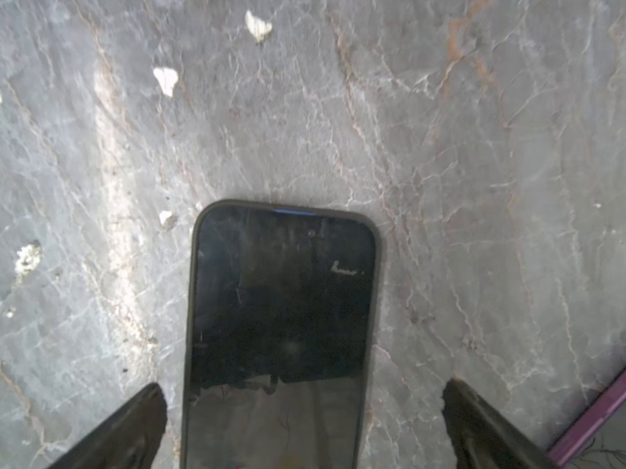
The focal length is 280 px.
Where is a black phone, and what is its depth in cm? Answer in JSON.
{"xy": [282, 269], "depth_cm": 11.1}
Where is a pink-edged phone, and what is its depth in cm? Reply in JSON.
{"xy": [624, 449], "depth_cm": 14.6}
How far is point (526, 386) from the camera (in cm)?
14.3
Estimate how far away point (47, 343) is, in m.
0.11
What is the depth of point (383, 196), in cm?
12.5
